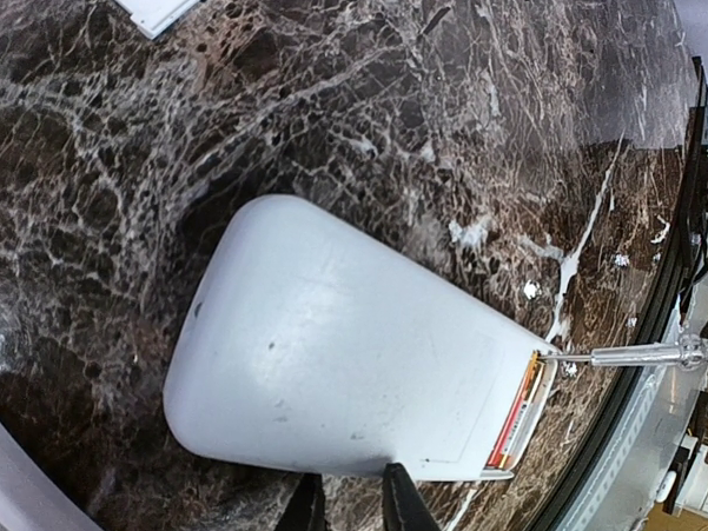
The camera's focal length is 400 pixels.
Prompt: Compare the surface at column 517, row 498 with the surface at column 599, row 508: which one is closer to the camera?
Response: The surface at column 517, row 498.

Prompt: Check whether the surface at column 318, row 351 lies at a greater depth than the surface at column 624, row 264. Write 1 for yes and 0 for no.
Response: 0

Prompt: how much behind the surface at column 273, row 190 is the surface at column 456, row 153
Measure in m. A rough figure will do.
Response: 0.03 meters.

